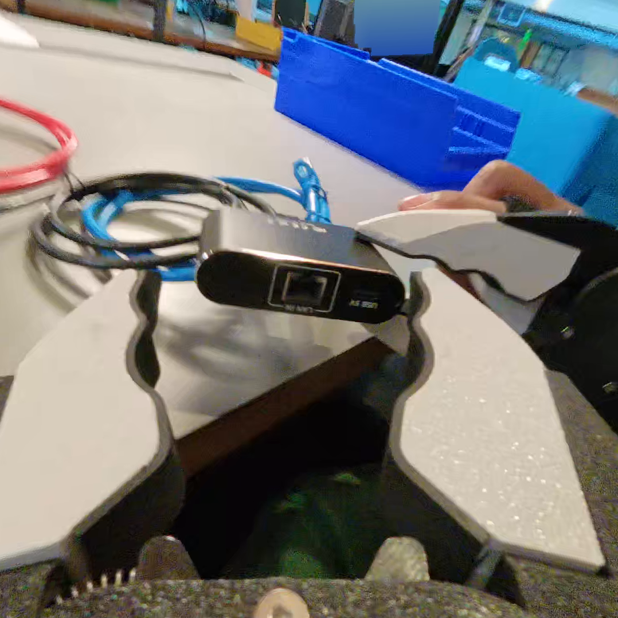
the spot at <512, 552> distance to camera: 6.2 centimeters
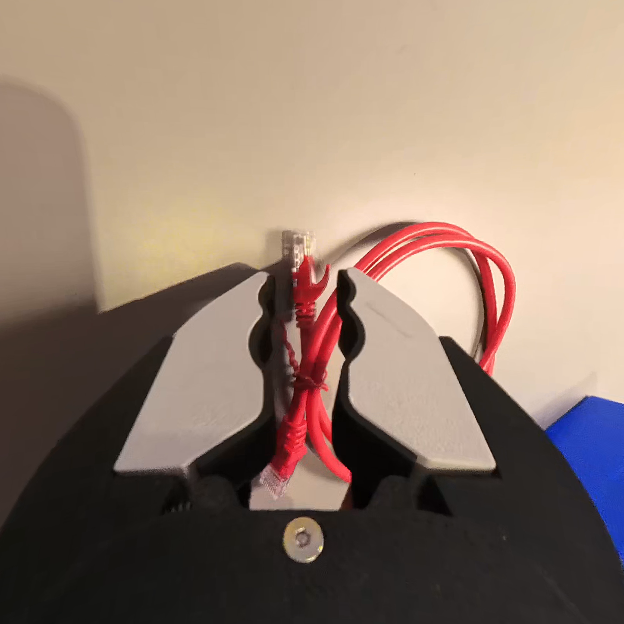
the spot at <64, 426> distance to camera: 12.3 centimeters
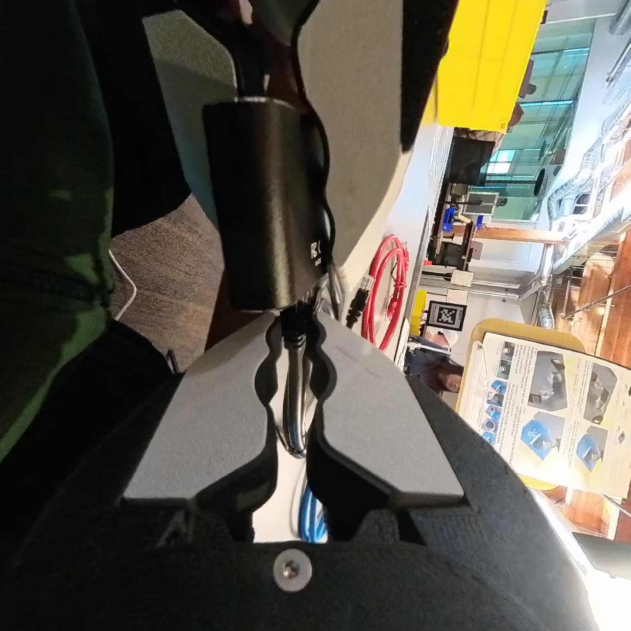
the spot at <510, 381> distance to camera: 74.5 centimeters
